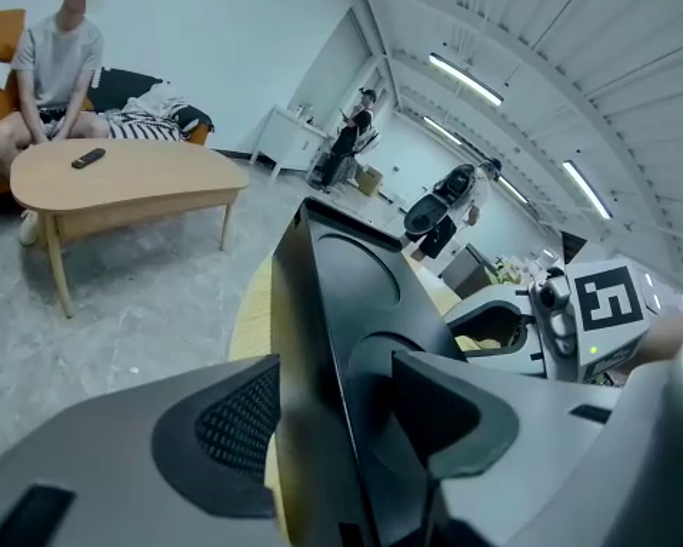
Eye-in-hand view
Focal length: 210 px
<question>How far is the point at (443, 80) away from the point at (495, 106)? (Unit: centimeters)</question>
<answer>99.3 cm</answer>
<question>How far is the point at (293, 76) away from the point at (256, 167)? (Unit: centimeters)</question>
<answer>126.7 cm</answer>
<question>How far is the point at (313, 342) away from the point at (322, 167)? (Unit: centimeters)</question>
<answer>370.2 cm</answer>
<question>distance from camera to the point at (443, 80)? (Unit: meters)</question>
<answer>2.676 m</answer>
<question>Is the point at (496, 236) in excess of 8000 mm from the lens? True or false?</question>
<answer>false</answer>
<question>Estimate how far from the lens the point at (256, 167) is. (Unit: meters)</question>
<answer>2.486 m</answer>
